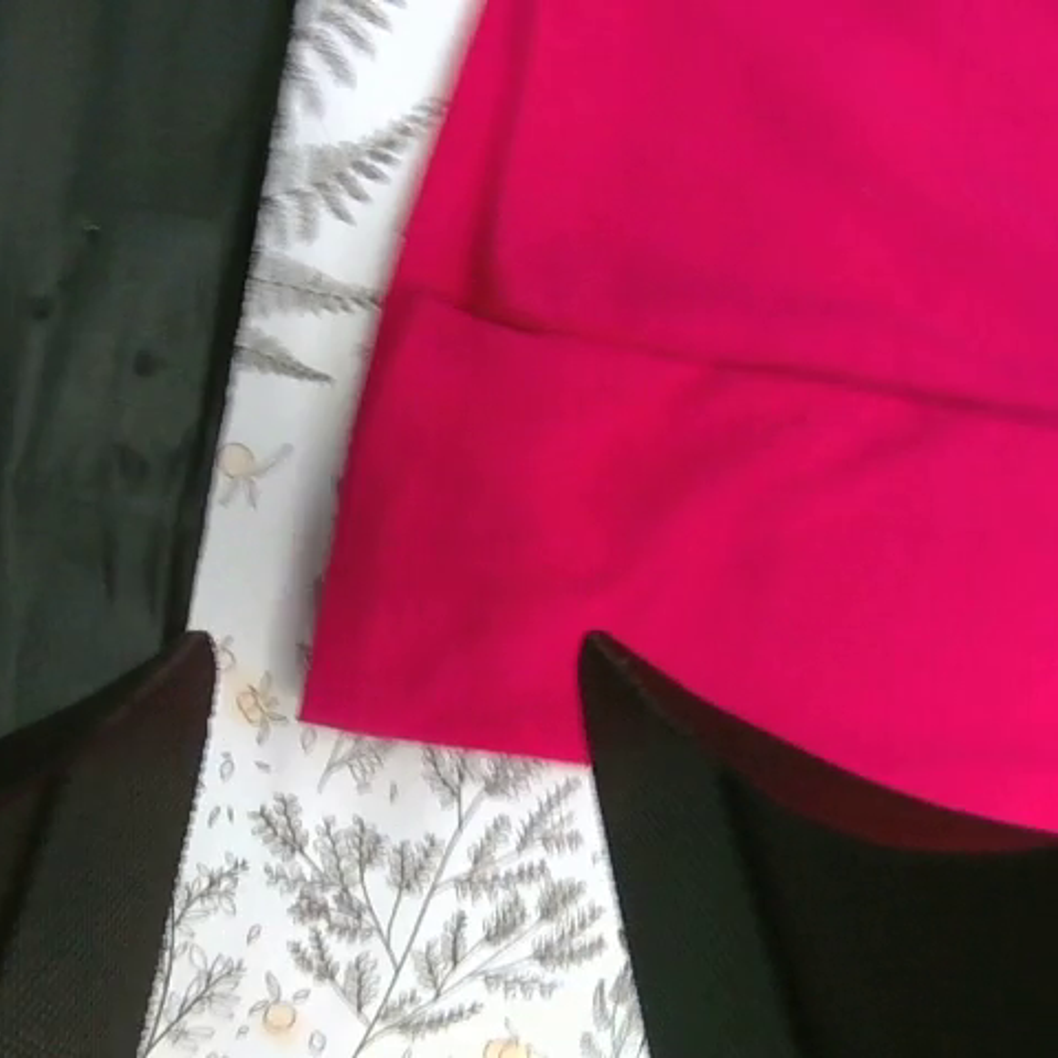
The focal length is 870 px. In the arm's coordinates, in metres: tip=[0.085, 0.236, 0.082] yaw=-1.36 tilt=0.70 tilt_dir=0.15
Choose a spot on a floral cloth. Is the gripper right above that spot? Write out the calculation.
Floral cloth: at (389, 902)
Where the gripper would land: (384, 569)
Offset right in the image ≈ 0.001 m
Offset up in the image ≈ -0.096 m
Image right, in the arm's axes = (cos(yaw), sin(yaw)) = (cos(-1.36), sin(-1.36)) = (0.209, -0.978)
Image up, in the arm's axes = (-sin(yaw), cos(yaw)) = (0.978, 0.209)
Move = offset right × image right + offset up × image up = 0.001 × (0.209, -0.978) + (-0.096) × (0.978, 0.209) = (-0.094, -0.021) m
Goal = tip + move = (0.085, 0.236) + (-0.094, -0.021) = (-0.009, 0.215) m
Distance to move = √((-0.094)² + (-0.021)²) = 0.096 m
Lined up (within 0.02 m)? 0.096 ≥ 0.02, so no
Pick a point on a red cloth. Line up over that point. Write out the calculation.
Red cloth: at (737, 384)
Where the gripper would land: (384, 569)
Offset right in the image ≈ 0.086 m
Offset up in the image ≈ 0.046 m
Image right, in the arm's axes = (cos(yaw), sin(yaw)) = (cos(-1.36), sin(-1.36)) = (0.209, -0.978)
Image up, in the arm's axes = (-sin(yaw), cos(yaw)) = (0.978, 0.209)
Move = offset right × image right + offset up × image up = 0.086 × (0.209, -0.978) + 0.046 × (0.978, 0.209) = (0.063, -0.074) m
Goal = tip + move = (0.085, 0.236) + (0.063, -0.074) = (0.148, 0.162) m
Distance to move = √(0.063² + (-0.074)²) = 0.097 m
Lined up to begin with (within 0.02 m)? 0.097 ≥ 0.02, so no
